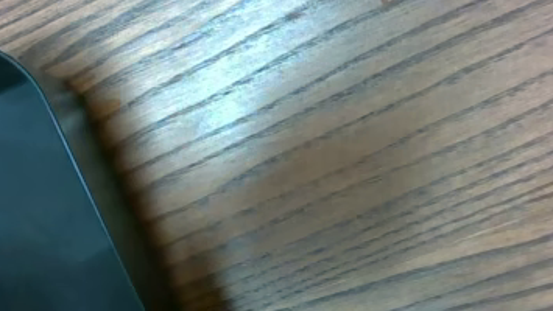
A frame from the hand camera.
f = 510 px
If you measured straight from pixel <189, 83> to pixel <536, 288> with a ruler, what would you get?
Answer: 140 mm.
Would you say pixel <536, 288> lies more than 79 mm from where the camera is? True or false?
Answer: True.
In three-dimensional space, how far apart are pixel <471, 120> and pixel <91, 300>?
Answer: 149 mm.
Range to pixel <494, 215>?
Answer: 175 mm.
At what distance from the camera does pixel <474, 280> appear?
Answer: 178 mm.
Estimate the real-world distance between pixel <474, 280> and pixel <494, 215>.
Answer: 24 mm.
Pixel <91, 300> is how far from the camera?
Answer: 182 mm.
